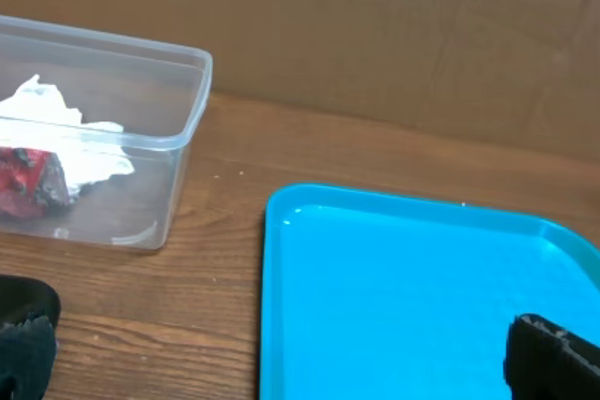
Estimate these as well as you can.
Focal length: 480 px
Right now, the red wrapper is 27.6 centimetres from the gripper tips.
I need to move sideways to line up with the teal tray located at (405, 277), and the move is 9.6 centimetres right.
The forward distance from the fingertips along the tool axis to the teal tray is 22.5 centimetres.
